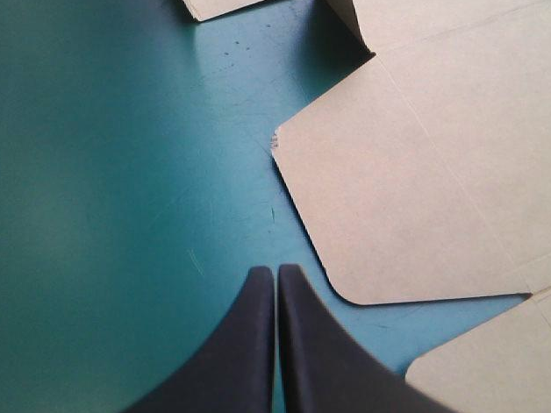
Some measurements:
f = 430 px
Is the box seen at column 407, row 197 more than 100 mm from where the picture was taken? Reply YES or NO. YES
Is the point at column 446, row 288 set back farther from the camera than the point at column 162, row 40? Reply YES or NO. NO
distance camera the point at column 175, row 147 Somewhere near 280 mm.
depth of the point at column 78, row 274 It's roughly 245 mm from the lens.
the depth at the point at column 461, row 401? 221 mm, roughly.
